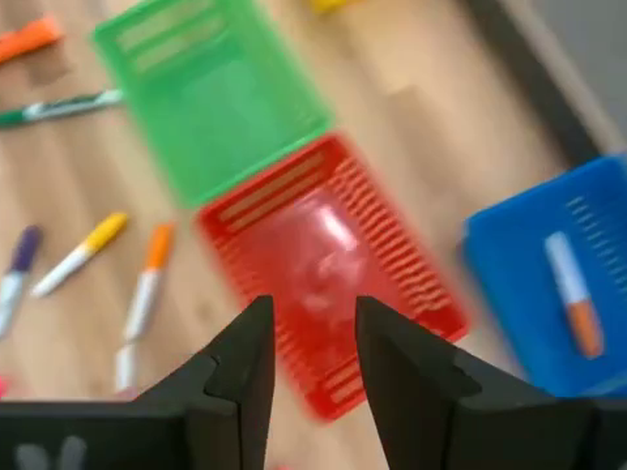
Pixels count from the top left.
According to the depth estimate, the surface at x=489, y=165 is 13.5 in from the camera.
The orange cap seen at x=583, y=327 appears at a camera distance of 12.3 in.
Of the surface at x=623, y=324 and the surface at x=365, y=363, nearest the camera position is the surface at x=365, y=363.
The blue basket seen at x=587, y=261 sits 13.0 in from the camera.
